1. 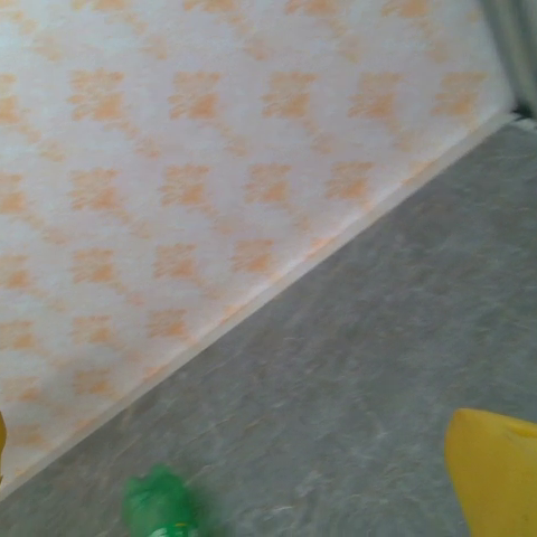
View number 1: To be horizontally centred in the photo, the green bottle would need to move right.
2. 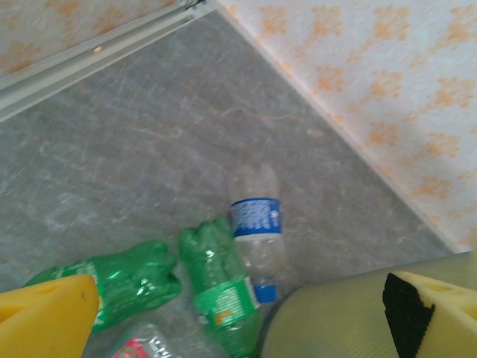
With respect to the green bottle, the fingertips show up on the right side of the frame.
